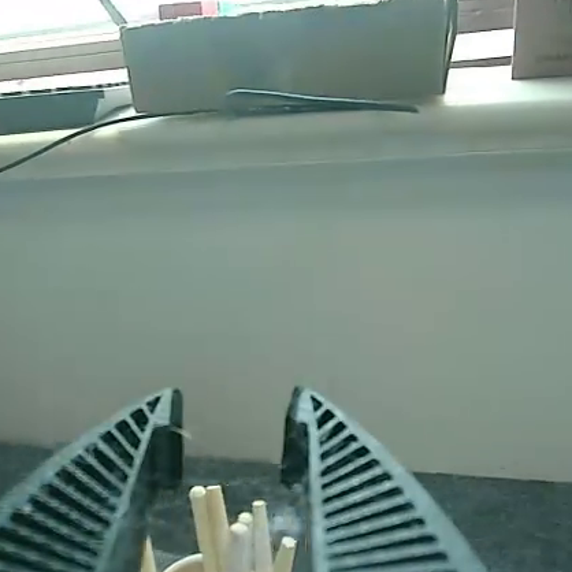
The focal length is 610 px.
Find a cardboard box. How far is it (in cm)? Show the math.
Position in the image: (385, 49)
Edge pixels: (130, 78), (454, 42)
Size in pixels = √((454 − 130)² + (78 − 42)²) = 326 px
True size ≈ 17.8 cm
Depth = focal length × true size ÷ size in pixels = 610 × 17.8 ÷ 326 = 33.3 cm
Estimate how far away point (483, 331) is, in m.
0.396
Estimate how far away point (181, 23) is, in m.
0.339
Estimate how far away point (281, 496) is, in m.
0.455
